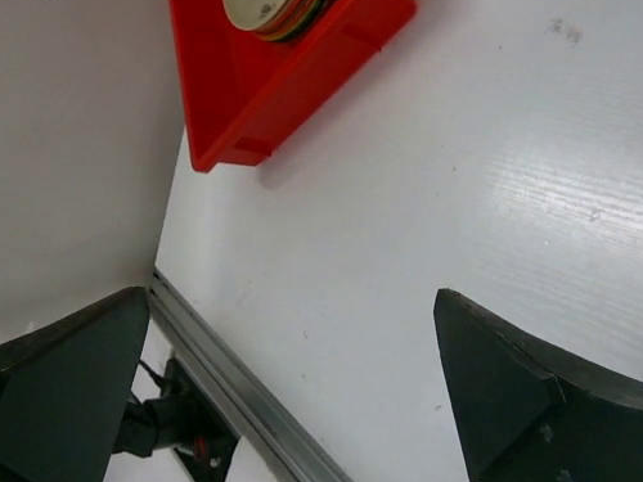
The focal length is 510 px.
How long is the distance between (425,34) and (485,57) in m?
0.068

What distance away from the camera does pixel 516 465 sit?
0.092 m

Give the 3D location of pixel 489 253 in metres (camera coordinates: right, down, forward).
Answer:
(0.117, 0.009, 0.356)

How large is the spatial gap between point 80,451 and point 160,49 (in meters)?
0.759

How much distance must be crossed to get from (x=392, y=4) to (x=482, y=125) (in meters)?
0.126

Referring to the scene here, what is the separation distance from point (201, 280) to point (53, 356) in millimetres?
604

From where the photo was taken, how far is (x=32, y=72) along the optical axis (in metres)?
0.672

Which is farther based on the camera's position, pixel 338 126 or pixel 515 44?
pixel 338 126

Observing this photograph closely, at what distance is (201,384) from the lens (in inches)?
25.45

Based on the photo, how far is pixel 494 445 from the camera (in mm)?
102

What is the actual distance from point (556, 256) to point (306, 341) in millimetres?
261

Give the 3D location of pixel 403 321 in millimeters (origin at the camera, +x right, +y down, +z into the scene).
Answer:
(66, 65, 411)

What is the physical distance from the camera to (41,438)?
90mm

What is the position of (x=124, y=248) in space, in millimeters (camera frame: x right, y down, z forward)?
(-326, 13, 824)

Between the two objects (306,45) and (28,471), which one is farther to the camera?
(306,45)

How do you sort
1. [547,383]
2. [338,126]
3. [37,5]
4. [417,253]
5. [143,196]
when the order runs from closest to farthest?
[547,383], [417,253], [338,126], [37,5], [143,196]

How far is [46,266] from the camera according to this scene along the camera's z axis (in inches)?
30.13

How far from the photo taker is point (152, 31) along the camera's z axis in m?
0.743

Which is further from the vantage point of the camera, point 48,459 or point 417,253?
point 417,253

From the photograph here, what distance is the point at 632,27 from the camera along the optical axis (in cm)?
29.5

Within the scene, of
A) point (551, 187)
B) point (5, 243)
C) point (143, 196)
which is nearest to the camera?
point (551, 187)

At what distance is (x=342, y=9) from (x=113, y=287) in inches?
25.24

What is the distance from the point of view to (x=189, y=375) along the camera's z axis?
669 millimetres
